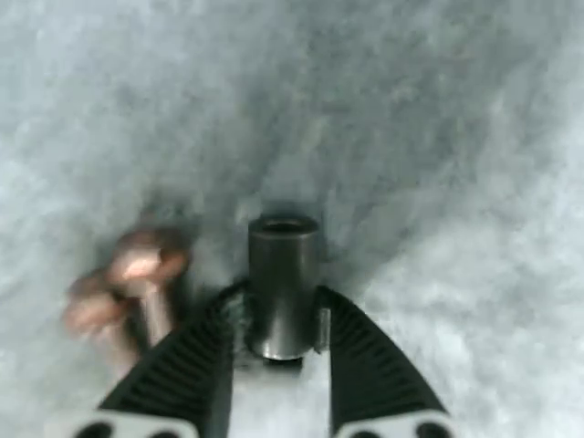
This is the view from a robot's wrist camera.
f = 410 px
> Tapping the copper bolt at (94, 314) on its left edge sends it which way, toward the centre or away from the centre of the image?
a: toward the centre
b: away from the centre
a
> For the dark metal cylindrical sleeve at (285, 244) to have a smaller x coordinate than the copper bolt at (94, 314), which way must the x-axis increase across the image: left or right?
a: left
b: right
a
